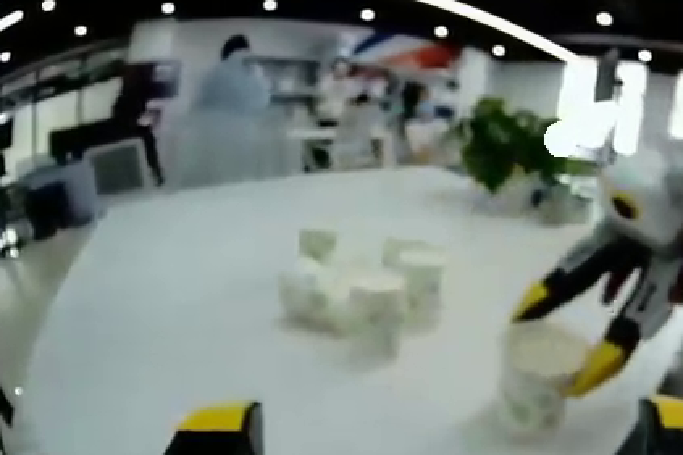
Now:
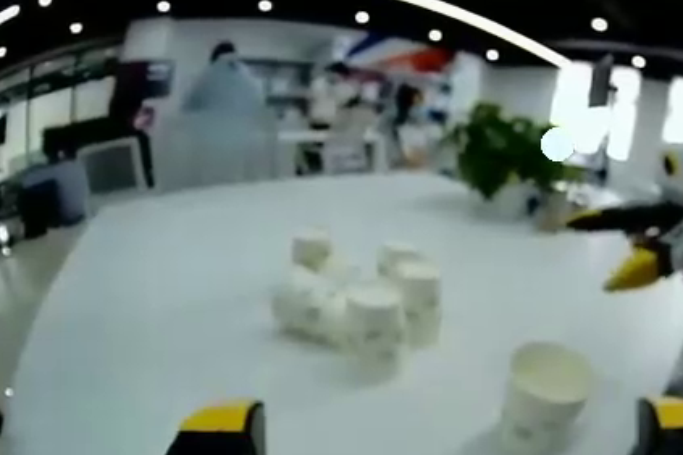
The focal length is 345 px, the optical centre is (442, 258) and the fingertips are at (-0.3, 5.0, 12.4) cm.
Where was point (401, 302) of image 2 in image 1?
[403, 289]
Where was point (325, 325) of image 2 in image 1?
[330, 312]
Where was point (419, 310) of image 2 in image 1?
[420, 296]
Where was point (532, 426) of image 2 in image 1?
[529, 404]
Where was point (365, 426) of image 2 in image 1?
[367, 407]
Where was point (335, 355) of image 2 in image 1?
[339, 341]
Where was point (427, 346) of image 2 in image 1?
[427, 329]
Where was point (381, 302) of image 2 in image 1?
[385, 289]
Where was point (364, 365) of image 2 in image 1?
[366, 349]
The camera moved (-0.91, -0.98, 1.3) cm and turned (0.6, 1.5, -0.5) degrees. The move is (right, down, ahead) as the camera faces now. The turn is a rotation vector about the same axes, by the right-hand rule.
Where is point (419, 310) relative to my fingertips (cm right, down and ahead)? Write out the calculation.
Same point in image 1: (420, 296)
Lens distortion: too large to triangulate
Depth by eye ≈ 35.9 cm
Right of the camera = (x - centre x) · depth / focal length = (419 - 442) · 35.9 / 345 = -2.4 cm
Down from the camera = (y - centre y) · depth / focal length = (310 - 258) · 35.9 / 345 = 5.4 cm
Offset = (right, down, depth) - fingertips = (-2.4, 5.4, 35.9) - (-0.3, 5.0, 12.4) = (-2.1, 0.4, 23.5) cm
If I closed now, would that point be between the fingertips? no
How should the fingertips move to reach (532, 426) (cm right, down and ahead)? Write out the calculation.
Same point in image 1: (529, 404)
Lens distortion: too large to triangulate
Depth by eye ≈ 22.8 cm
Right of the camera ≈ 6.6 cm
Down from the camera ≈ 12.5 cm
Offset = (right, down, depth) - fingertips = (6.6, 12.5, 22.8) - (-0.3, 5.0, 12.4) = (6.9, 7.5, 10.4) cm
If I closed now, would that point be between the fingertips? no
